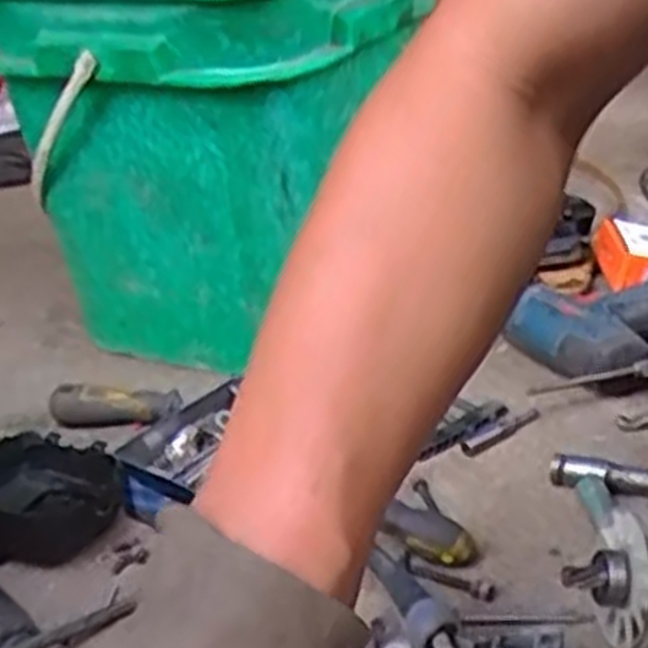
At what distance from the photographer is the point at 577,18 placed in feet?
1.120

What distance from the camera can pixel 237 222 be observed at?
801 mm

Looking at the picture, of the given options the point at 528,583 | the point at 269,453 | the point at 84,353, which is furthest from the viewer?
the point at 84,353

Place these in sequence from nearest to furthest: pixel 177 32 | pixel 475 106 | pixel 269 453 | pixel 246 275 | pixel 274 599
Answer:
pixel 274 599 < pixel 269 453 < pixel 475 106 < pixel 177 32 < pixel 246 275

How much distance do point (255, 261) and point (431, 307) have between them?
48.7cm

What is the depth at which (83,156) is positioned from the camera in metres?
0.829

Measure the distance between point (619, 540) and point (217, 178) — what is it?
15.91 inches

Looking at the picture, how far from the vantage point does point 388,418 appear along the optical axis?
1.012ft

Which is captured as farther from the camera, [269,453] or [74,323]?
[74,323]

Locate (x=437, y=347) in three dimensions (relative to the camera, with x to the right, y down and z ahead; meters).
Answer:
(0.037, 0.008, 0.331)

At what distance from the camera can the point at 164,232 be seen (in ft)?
2.759

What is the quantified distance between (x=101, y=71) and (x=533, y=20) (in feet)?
1.587

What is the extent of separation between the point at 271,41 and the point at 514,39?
39.7cm

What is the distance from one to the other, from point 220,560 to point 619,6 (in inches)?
8.62

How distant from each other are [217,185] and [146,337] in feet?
0.585

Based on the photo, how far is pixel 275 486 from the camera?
0.289 metres

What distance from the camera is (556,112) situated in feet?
1.231

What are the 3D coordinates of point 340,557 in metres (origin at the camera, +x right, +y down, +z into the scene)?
(0.005, 0.064, 0.281)

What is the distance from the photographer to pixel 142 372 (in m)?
0.894

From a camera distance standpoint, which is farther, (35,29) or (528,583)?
(35,29)

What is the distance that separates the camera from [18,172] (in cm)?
153.6

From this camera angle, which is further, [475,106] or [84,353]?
[84,353]

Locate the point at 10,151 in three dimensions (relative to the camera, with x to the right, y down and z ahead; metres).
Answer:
(-0.466, -0.257, 1.586)
